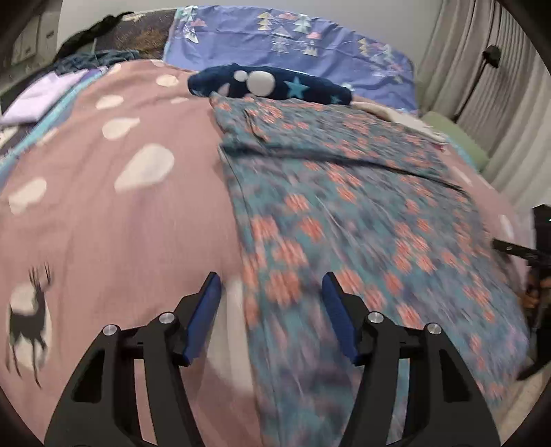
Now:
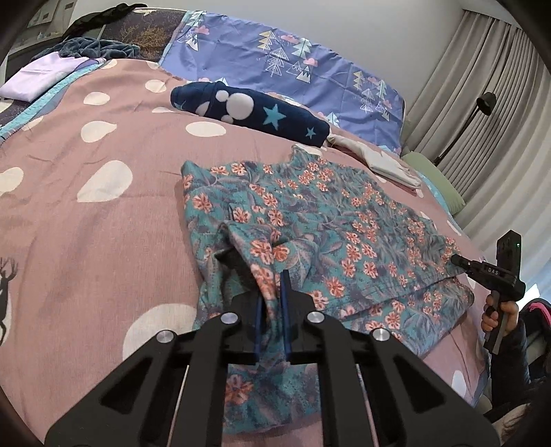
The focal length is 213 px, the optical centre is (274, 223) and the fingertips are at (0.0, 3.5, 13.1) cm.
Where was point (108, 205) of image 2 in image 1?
[154, 186]
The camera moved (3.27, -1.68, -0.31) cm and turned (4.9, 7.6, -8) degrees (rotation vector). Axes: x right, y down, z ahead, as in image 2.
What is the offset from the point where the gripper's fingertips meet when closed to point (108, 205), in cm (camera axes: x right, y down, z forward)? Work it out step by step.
Same point in image 1: (154, 186)
Lens distortion: too large to triangulate
Depth ~ 15.0 cm
Right of the camera ~ -15.1 cm
Down from the camera ~ -1.7 cm
From the fingertips = (right, down, depth) - fingertips = (-15.1, -1.7, 15.0) - (0.0, 3.5, 13.1) = (-15.1, -5.2, 1.9) cm
Is that point where the fingertips would close? no
